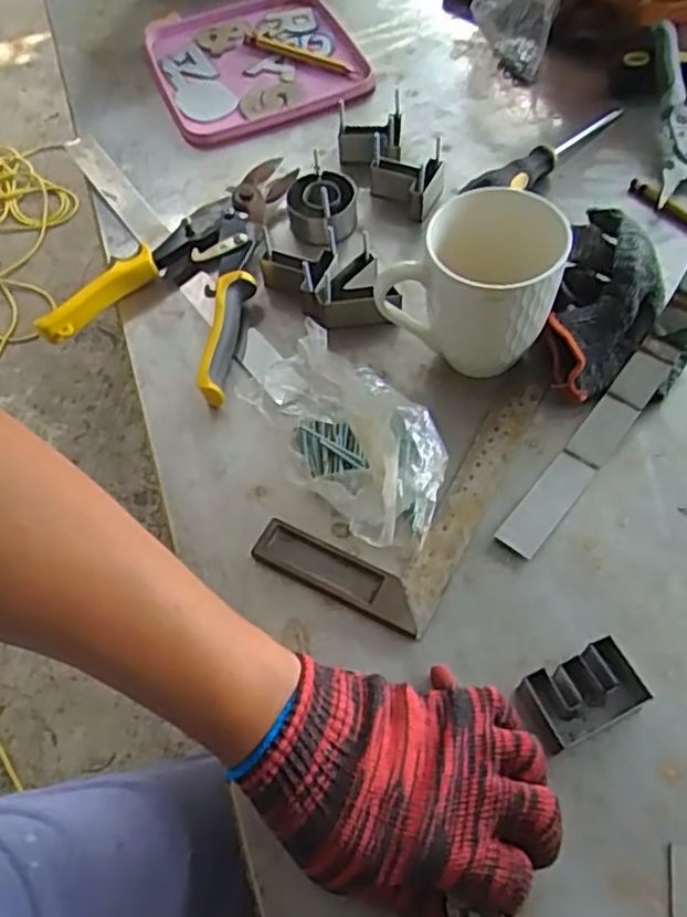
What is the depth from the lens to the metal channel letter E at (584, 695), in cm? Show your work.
Opposite edges: (526, 724), (631, 665)
True size parallel to the image plane ~ 6.3 cm
Apparent size = sqrt((631 - 526)**2 + (724 - 665)**2) = 120 px
Focal length ~ 730 px
Distance from the camera = focal length * true size / apparent size = 730 * 6.3 / 120 = 38.3 cm
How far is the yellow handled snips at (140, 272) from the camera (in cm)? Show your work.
Opposite edges: (297, 170), (203, 397)
True size parallel to the image plane ~ 19.1 cm
Apparent size = sqrt((297 - 203)**2 + (397 - 170)**2) = 246 px
Distance from the camera = focal length * true size / apparent size = 730 * 19.1 / 246 = 56.7 cm
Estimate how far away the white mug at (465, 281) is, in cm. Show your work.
Opposite edges: (545, 198), (431, 351)
True size parallel to the image plane ~ 12.3 cm
Apparent size = sqrt((545 - 431)**2 + (351 - 198)**2) = 191 px
Distance from the camera = focal length * true size / apparent size = 730 * 12.3 / 191 = 47.0 cm
